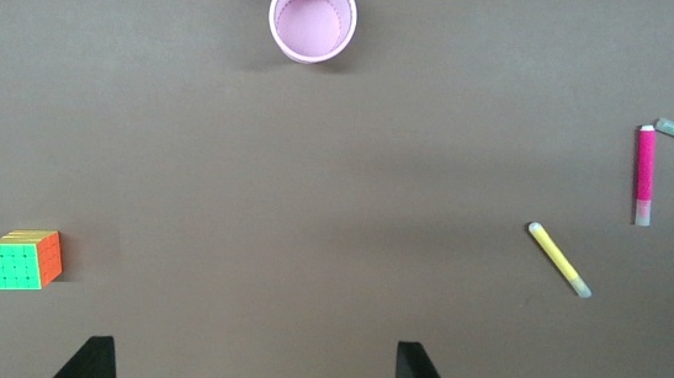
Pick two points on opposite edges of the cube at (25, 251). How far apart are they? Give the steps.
Physical span ≈ 7.5 cm
Edge pixels: (25, 230), (25, 288)
Span in the image = 288 - 230 = 58 px
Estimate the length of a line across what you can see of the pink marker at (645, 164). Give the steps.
Physical span ≈ 13.3 cm
Edge pixels: (643, 226), (647, 126)
Span in the image = √((647 - 643)² + (226 - 126)²) = 100 px
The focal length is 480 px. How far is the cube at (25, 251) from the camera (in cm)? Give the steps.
Distance from the camera = focal length × physical span / span in the image = 480 × 7.5 / 58 = 62.1 cm
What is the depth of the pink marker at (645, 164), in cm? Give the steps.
Distance from the camera = focal length × physical span / span in the image = 480 × 13.3 / 100 = 63.8 cm
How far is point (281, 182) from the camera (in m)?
0.622
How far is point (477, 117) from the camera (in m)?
0.606
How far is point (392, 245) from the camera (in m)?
0.640
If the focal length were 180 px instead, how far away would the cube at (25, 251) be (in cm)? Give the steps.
Distance from the camera = focal length × physical span / span in the image = 180 × 7.5 / 58 = 23.3 cm
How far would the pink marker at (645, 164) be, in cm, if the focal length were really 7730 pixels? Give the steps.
Distance from the camera = focal length × physical span / span in the image = 7730 × 13.3 / 100 = 1028.1 cm
